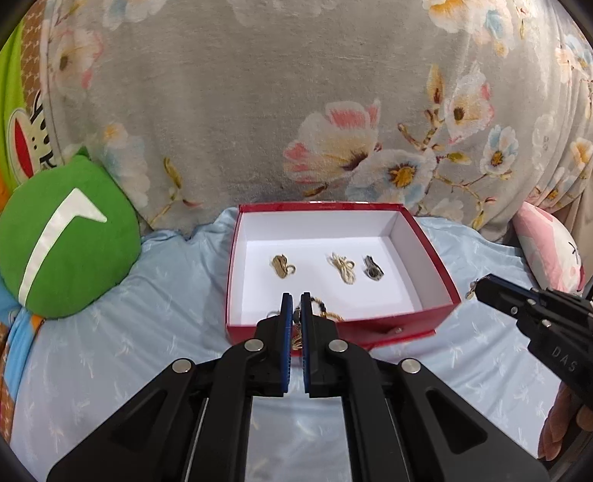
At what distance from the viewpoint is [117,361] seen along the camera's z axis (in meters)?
0.24

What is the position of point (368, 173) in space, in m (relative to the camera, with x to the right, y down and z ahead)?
(0.151, -0.140, 0.461)

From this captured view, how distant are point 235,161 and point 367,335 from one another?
0.36 meters

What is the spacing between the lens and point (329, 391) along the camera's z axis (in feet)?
0.20

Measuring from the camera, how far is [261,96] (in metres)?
0.32

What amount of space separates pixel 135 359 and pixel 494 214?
35.15 inches

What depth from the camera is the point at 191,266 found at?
1.298 ft

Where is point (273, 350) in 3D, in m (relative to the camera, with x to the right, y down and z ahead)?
(-0.008, 0.038, 0.075)

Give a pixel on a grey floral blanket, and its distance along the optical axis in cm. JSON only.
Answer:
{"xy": [296, 105], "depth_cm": 33.8}

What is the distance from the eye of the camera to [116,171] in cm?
34.9

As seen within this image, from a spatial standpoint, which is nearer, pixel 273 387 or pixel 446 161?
pixel 273 387

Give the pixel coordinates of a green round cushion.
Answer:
(63, 242)

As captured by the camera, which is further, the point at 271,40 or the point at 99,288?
the point at 99,288

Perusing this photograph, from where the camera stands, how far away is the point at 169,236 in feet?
1.58

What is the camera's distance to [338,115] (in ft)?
1.17

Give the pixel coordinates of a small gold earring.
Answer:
(296, 327)

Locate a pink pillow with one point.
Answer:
(548, 245)

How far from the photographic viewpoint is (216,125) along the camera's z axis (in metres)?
0.35

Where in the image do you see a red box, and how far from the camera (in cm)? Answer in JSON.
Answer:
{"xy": [438, 281], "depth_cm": 33.2}

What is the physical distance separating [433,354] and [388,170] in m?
0.37

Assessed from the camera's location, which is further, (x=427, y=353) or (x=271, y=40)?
(x=427, y=353)

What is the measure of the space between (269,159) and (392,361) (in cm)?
39.7
